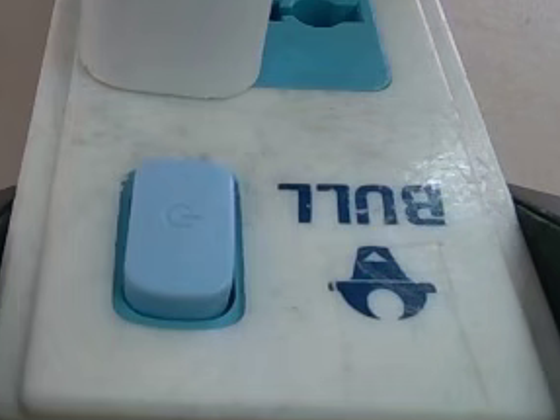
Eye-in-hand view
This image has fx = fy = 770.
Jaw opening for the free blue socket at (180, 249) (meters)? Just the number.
0.011
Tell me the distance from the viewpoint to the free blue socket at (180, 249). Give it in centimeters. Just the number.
7.8
